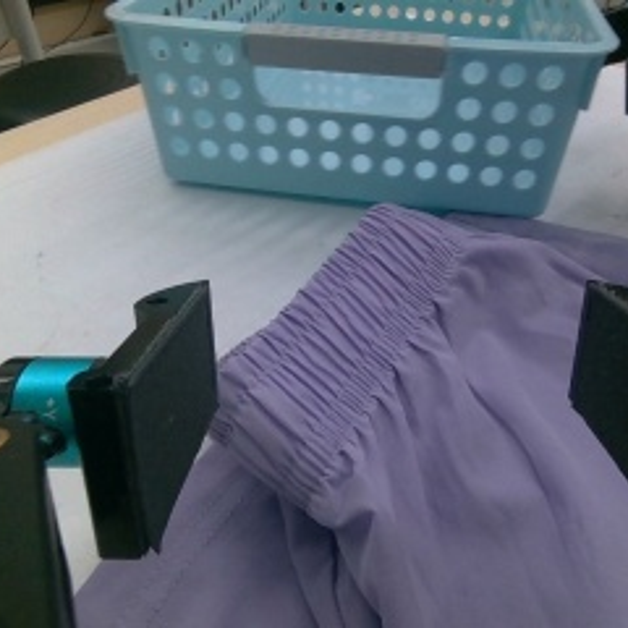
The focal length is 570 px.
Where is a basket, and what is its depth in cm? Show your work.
Pixel: (401, 124)
Edge pixels: (147, 108), (579, 108)
Size in the image = 579 − 147 = 432 px
Real size ≈ 19.8 cm
Distance = focal length × real size ÷ size in the image = 570 × 19.8 ÷ 432 = 26.1 cm
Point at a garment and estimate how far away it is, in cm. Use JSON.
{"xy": [409, 495], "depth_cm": 16.3}
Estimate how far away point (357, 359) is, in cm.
17.0
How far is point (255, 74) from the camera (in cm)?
25.2
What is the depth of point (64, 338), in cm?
21.6
